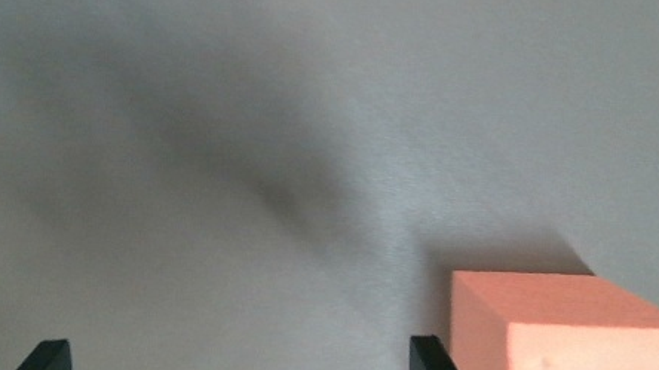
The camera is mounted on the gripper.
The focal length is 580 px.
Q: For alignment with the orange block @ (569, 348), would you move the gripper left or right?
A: right
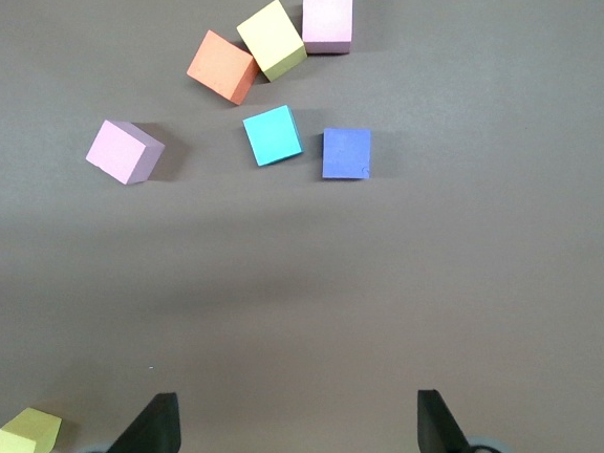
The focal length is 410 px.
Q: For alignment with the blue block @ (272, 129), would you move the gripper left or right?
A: left
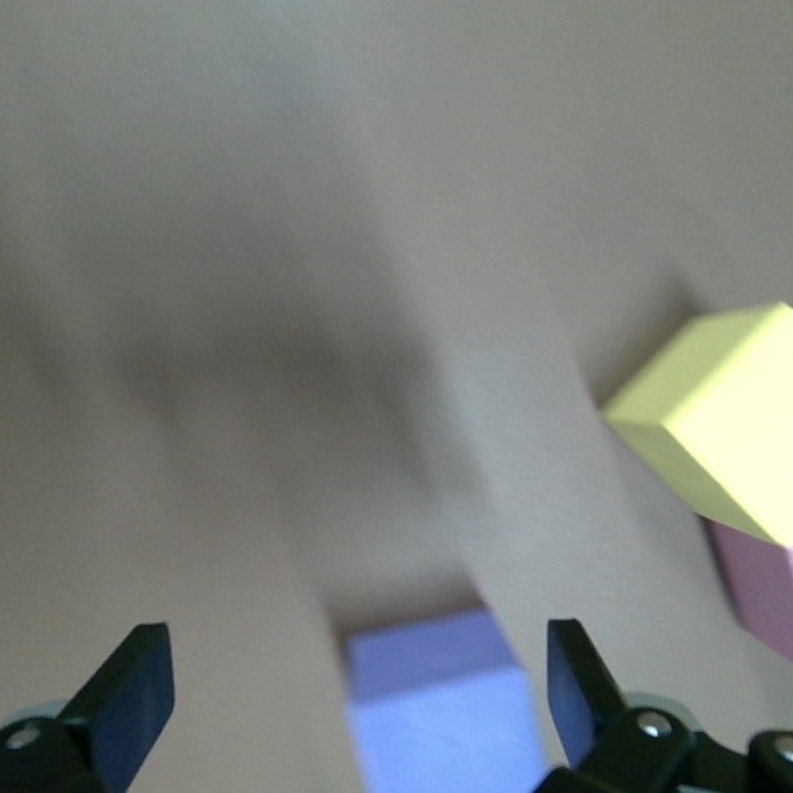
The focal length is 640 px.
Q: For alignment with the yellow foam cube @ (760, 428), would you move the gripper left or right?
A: right
